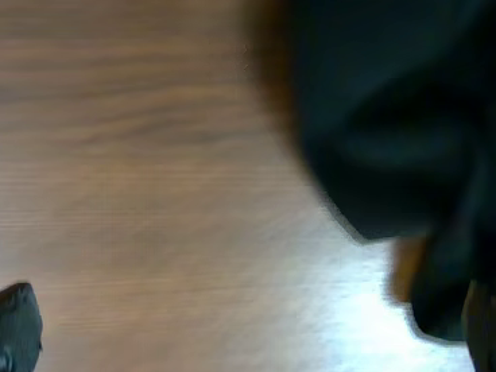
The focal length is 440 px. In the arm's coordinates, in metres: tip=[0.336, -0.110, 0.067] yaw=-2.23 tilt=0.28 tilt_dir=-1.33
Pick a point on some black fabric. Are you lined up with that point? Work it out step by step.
Black fabric: pixel (488, 18)
Where the gripper would land: (217, 188)
Error right in the image ≈ 0.099 m
Error up in the image ≈ 0.064 m
Image right, in the arm's axes = (cos(yaw), sin(yaw)) = (cos(-2.23), sin(-2.23)) = (-0.612, -0.790)
Image up, in the arm's axes = (-sin(yaw), cos(yaw)) = (0.790, -0.612)
Move = error right · image right + error up · image up = 0.099 · (-0.612, -0.790) + 0.064 · (0.790, -0.612) = (-0.010, -0.117) m
Goal = tip + move = (0.336, -0.110) + (-0.010, -0.117) = (0.326, -0.227) m
Length of the move = √((-0.010)² + (-0.117)²) = 0.117 m
Lined up (within 0.02 m)? 0.117 ≥ 0.02, so no
